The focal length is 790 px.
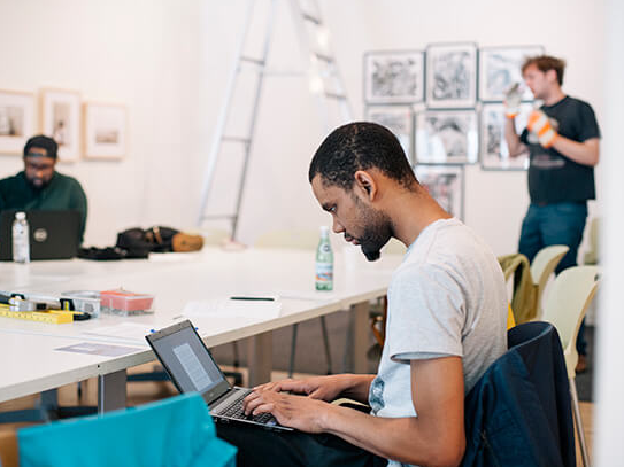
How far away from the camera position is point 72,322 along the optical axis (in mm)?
2185

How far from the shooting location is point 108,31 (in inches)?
232

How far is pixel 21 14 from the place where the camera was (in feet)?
16.8

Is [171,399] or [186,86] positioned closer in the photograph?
[171,399]

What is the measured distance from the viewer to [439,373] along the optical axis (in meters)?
1.35

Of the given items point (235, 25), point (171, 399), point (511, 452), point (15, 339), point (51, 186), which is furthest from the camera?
point (235, 25)

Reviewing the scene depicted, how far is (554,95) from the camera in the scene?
4.66m

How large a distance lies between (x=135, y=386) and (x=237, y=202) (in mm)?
2674

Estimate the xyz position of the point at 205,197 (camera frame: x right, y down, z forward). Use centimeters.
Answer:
(-83, -28, 613)

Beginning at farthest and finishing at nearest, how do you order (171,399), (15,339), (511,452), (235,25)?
(235,25)
(15,339)
(511,452)
(171,399)

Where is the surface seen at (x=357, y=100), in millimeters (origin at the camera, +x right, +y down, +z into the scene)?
(376, -1091, 6481)

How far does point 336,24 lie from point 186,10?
1.33 m

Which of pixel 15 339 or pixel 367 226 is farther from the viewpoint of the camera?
pixel 15 339

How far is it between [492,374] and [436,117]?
5.04 meters

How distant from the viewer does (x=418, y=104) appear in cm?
633

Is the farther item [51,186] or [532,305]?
[51,186]

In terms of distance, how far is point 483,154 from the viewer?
20.0 ft

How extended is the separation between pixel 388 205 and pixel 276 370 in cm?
313

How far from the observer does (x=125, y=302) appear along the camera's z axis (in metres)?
2.30

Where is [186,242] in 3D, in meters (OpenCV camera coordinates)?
(-0.66, 0.05, 4.14)

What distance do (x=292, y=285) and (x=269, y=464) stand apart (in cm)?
146

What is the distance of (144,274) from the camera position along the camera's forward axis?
3.29m

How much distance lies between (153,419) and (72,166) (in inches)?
191
